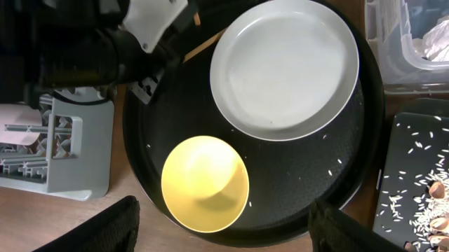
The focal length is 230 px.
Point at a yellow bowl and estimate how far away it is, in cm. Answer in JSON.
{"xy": [205, 174], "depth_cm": 32.5}
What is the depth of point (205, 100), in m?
0.345
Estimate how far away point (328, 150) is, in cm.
28.4
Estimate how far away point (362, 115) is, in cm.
27.5
